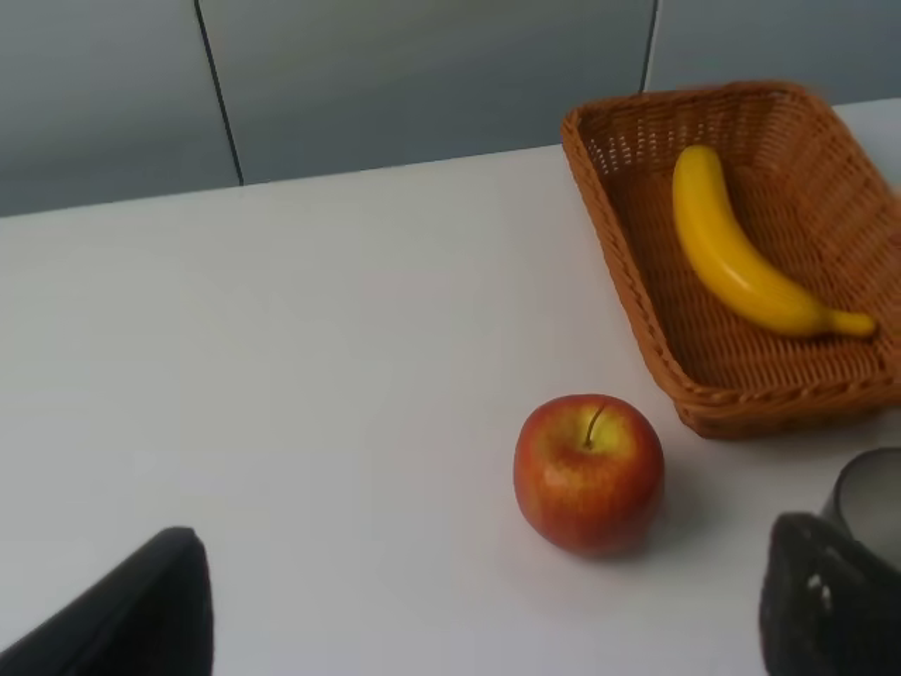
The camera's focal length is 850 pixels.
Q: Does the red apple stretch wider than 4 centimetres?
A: Yep.
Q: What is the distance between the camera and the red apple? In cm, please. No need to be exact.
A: 42 centimetres.
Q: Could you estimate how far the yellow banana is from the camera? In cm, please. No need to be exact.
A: 55 centimetres.
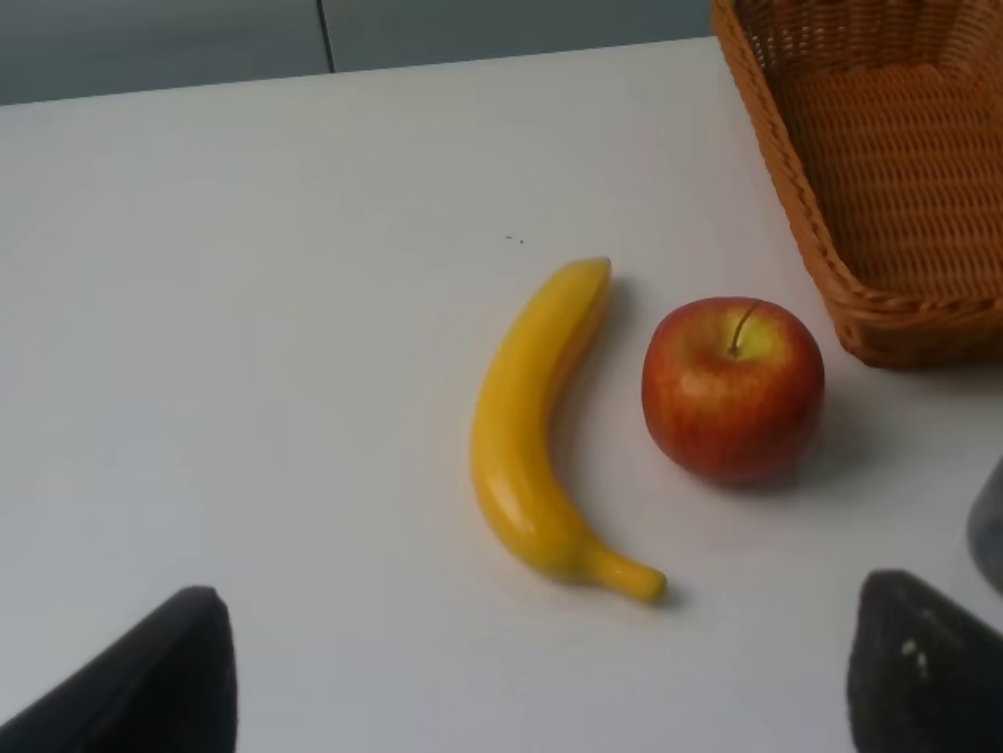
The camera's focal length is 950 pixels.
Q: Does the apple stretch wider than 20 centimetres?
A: Nope.
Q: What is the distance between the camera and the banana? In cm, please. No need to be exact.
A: 42 centimetres.
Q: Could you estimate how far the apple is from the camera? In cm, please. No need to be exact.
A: 39 centimetres.
